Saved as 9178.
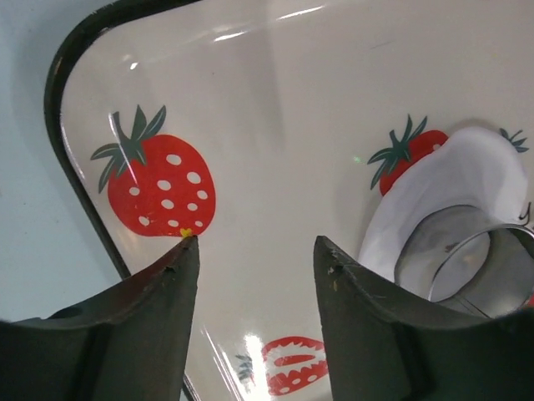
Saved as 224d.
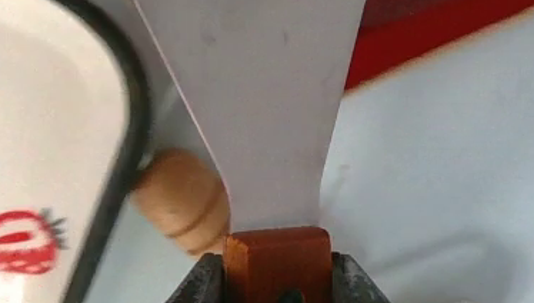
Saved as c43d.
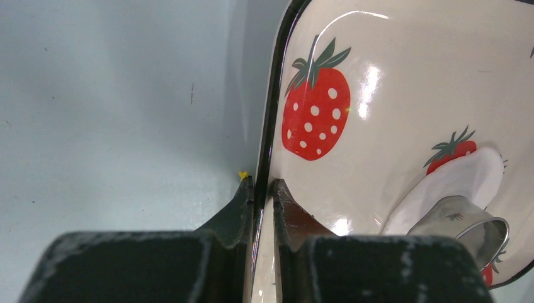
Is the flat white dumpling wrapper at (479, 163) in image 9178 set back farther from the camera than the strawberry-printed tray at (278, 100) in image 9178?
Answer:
Yes
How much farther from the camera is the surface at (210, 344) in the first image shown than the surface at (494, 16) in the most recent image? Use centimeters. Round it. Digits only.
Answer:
5
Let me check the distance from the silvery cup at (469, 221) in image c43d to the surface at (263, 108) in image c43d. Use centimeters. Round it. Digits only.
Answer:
17
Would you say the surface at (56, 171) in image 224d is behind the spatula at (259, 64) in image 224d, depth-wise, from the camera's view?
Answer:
Yes
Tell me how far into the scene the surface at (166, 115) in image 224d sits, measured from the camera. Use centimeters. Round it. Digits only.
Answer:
22
